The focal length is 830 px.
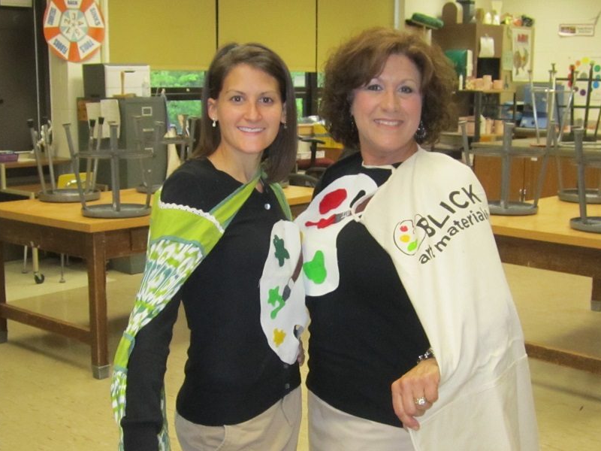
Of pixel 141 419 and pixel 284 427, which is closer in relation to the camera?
pixel 141 419

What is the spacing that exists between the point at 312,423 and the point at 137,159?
405cm

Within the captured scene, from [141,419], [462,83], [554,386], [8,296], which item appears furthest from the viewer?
[462,83]

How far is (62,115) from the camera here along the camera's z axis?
5958mm

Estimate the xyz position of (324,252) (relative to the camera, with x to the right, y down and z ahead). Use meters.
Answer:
(0.05, 0.05, 1.60)

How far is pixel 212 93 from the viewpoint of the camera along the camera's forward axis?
172 centimetres

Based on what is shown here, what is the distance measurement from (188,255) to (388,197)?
1.26ft

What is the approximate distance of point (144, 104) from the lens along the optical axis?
5.59m

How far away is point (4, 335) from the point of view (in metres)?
4.29

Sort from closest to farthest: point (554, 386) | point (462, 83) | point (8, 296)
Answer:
point (554, 386), point (8, 296), point (462, 83)

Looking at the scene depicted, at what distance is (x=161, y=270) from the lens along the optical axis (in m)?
1.51

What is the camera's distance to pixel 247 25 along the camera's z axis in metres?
7.15

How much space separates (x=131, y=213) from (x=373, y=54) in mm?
2362

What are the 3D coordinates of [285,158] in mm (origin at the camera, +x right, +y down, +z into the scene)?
(-33, -151, 1875)

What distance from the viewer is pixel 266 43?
7324mm

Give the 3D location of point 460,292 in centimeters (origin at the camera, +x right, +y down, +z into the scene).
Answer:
(27, 11, 142)

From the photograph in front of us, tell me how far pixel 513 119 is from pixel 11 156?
205 inches

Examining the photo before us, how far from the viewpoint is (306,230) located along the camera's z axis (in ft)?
5.49

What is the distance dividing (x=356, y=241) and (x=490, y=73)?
26.0 ft

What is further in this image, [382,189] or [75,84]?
[75,84]

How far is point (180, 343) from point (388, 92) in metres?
2.83

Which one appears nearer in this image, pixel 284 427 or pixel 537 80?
pixel 284 427

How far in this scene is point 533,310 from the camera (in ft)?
15.9
